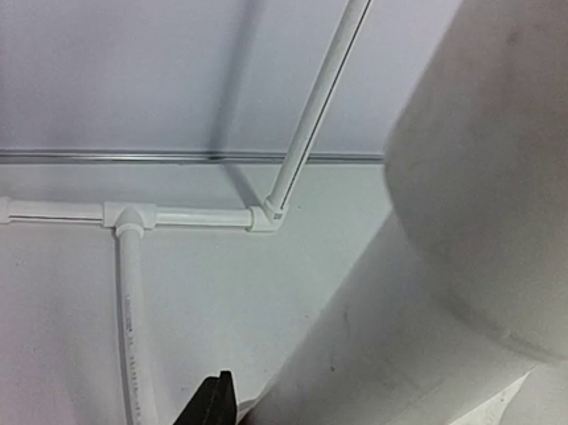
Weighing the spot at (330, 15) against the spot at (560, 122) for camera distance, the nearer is the spot at (560, 122).
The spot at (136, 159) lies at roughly 0.634 m from the camera.
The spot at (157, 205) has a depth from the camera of 0.583 m.
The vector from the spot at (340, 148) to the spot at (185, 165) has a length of 0.307 m.
